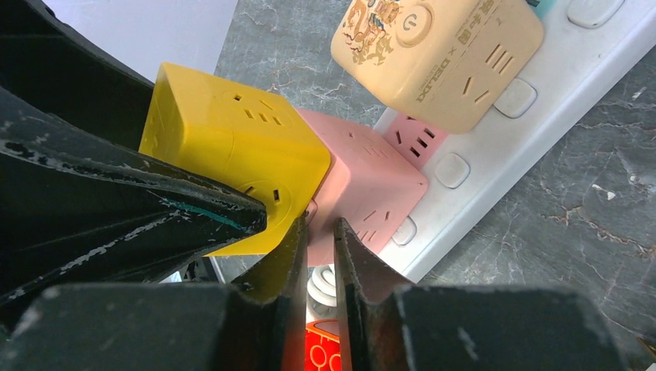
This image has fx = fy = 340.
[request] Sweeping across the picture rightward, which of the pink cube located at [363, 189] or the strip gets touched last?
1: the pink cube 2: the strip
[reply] 2
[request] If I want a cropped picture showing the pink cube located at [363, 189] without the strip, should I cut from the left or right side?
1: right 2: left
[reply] 1
